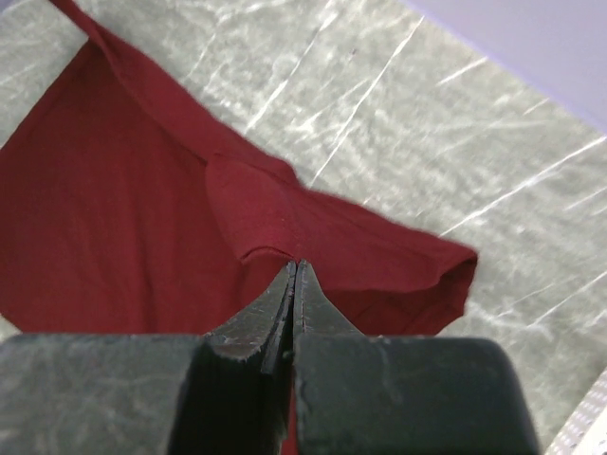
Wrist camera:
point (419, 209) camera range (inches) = 15.7
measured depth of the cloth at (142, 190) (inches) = 18.3
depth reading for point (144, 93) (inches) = 19.1
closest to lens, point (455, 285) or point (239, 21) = point (455, 285)
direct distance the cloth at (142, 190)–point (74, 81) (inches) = 8.5
